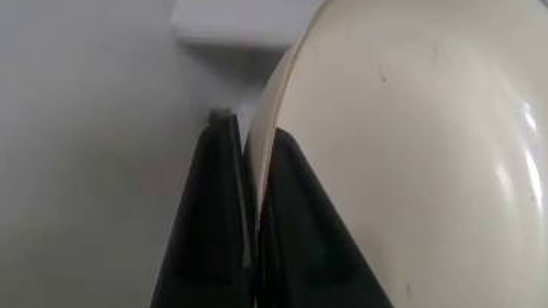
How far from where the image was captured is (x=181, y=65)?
38.3 cm

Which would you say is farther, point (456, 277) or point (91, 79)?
point (91, 79)

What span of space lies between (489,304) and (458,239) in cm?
2.1

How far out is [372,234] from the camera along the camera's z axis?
0.480ft

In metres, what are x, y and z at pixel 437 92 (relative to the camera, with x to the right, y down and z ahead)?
(0.051, -0.019, 0.164)

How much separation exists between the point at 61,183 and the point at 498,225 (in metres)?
0.200

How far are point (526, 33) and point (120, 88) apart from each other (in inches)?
8.36

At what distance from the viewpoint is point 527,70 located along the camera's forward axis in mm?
170

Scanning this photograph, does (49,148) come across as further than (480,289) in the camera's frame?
Yes

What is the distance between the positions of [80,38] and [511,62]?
0.191 m

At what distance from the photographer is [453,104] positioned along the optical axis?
0.548ft

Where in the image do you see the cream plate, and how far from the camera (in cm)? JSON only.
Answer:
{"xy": [453, 184], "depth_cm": 16.5}

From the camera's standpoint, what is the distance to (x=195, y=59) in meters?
0.413

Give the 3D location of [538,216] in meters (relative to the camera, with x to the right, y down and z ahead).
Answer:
(0.084, 0.020, 0.170)

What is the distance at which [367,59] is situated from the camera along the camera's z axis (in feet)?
0.493

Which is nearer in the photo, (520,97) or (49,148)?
(520,97)

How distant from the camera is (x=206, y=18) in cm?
38.2

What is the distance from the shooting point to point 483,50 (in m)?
0.167
